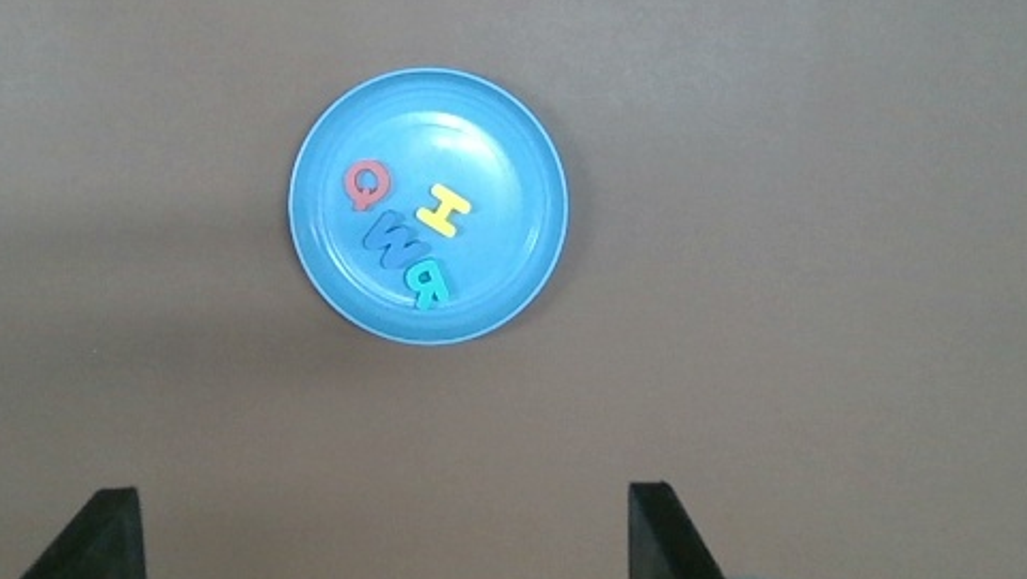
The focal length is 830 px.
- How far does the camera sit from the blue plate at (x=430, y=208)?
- 60.4 centimetres
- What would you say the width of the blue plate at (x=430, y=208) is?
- 19.8 centimetres
